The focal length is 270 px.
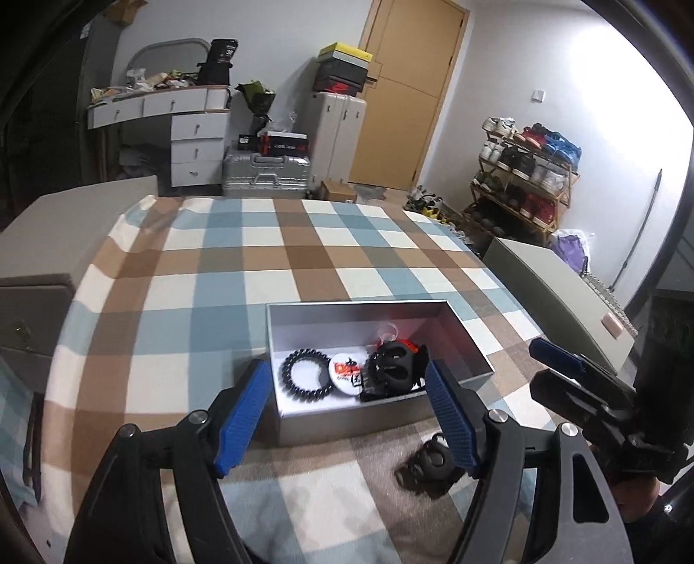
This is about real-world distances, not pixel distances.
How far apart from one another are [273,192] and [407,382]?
1375 mm

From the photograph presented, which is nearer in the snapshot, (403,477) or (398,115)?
(403,477)

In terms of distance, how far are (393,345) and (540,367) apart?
0.266 meters

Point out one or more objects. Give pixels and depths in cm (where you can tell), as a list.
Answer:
- black bead bracelet (306, 378)
- shoe rack (525, 174): 115.5 cm
- silver suitcase (265, 172): 125.0 cm
- open silver box (347, 417): 16.1 cm
- white round badge (347, 373): 23.2 cm
- checked cloth (260, 269): 33.8 cm

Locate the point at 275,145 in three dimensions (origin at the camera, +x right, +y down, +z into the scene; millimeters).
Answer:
(-374, -782, 1193)

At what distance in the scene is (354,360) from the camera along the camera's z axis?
24.8cm

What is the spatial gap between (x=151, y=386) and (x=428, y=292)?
370 mm

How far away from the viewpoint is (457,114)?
1.831 metres

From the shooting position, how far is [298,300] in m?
0.312

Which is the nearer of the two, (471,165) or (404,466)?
(404,466)

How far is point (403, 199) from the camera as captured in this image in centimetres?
219.7

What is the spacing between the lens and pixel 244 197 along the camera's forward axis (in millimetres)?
1300

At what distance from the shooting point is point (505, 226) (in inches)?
56.43

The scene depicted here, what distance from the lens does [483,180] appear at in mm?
1468

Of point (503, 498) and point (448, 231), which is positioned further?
point (448, 231)

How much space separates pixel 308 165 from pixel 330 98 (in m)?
0.464

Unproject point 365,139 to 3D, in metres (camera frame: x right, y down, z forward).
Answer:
(0.149, -1.324, 1.964)

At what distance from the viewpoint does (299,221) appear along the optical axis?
0.471 meters
